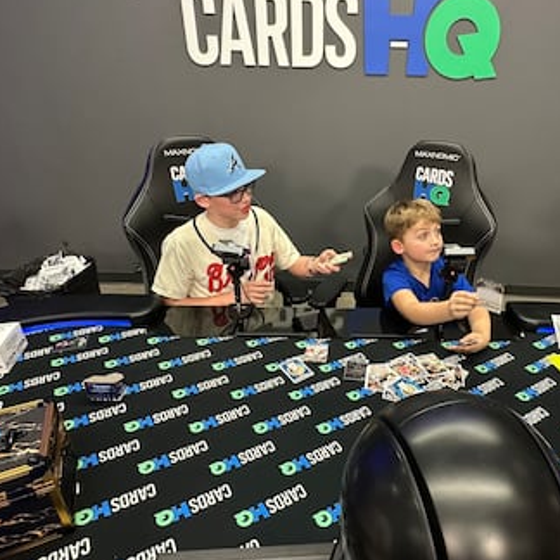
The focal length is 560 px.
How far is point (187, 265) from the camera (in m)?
1.792
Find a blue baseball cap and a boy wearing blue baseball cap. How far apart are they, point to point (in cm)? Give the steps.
Blue baseball cap: pixel (218, 170), depth ≈ 164.0 cm
Boy wearing blue baseball cap: pixel (227, 239), depth ≈ 181.5 cm
Gap across the image ≈ 18.9 cm
Depth gap = 181.5 − 164.0 = 17.5 cm
Total distance = √(gap across the image² + depth gap²) = √(18.9² + 17.5²) = 25.8 cm
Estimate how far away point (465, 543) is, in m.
0.448
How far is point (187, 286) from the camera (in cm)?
180.7
